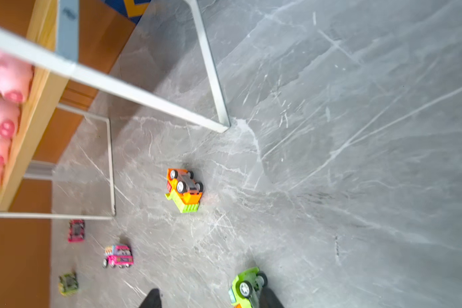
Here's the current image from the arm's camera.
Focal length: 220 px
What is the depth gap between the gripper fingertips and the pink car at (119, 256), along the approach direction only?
18.7 cm.

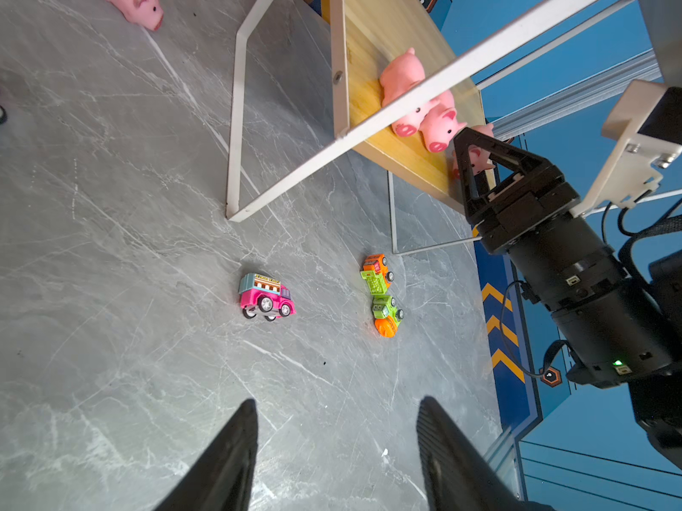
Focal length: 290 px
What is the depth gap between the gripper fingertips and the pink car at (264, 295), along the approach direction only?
15.2 cm.

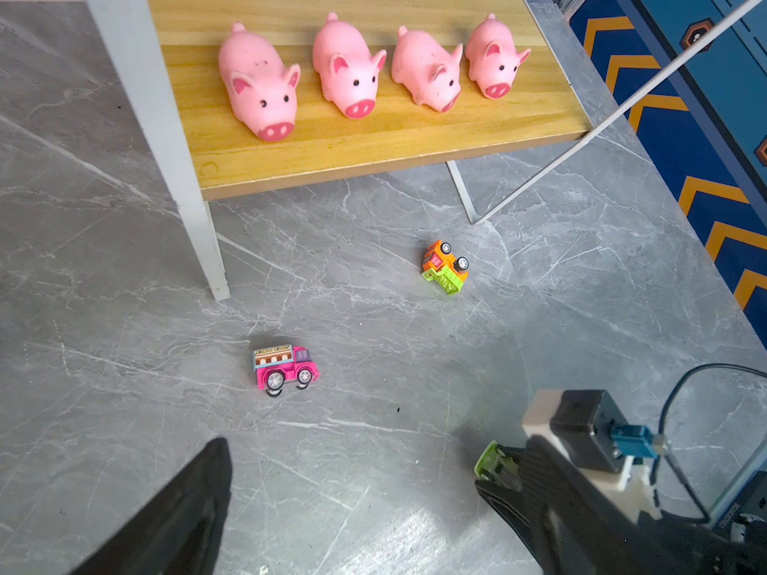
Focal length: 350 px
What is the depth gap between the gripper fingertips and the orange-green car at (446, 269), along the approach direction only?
24.6 cm.

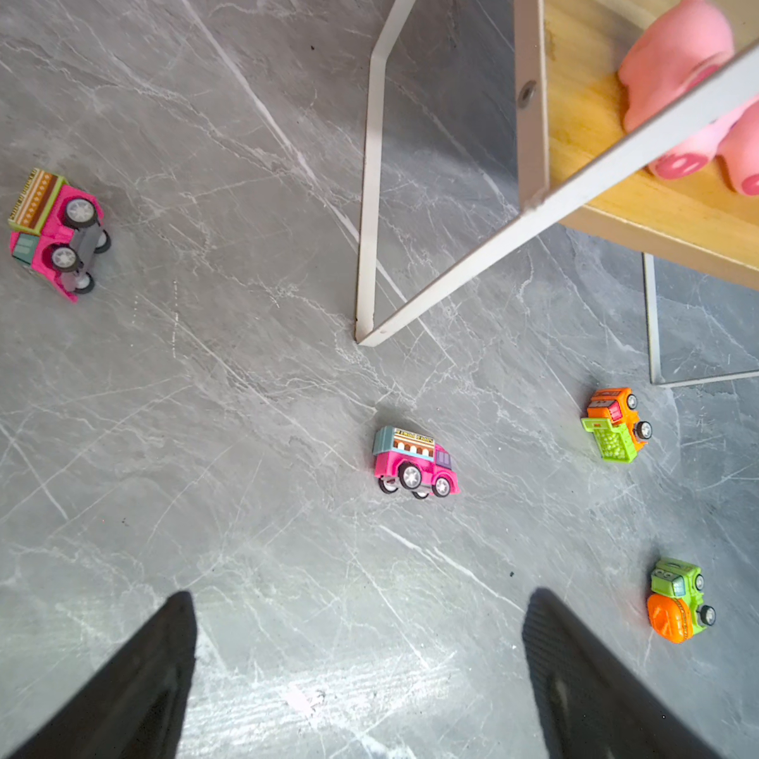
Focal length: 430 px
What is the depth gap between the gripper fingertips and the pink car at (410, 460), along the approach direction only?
14.0 cm.

